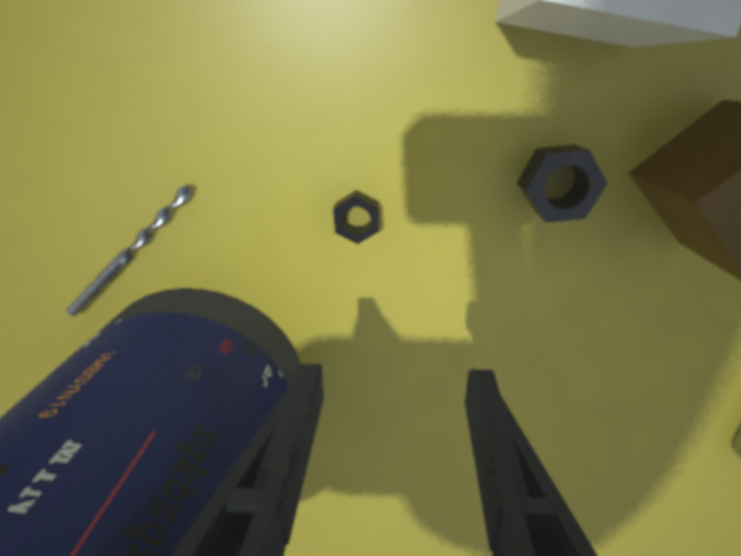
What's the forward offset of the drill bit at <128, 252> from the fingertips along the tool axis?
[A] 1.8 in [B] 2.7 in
[A] 1.8 in

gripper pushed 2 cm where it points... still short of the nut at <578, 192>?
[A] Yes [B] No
[A] Yes

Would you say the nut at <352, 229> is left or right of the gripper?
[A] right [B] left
[B] left

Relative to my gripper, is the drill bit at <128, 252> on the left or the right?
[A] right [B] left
[B] left

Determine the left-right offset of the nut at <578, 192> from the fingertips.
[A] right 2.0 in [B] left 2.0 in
[A] right 2.0 in

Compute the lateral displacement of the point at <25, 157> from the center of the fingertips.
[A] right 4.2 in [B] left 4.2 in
[B] left 4.2 in

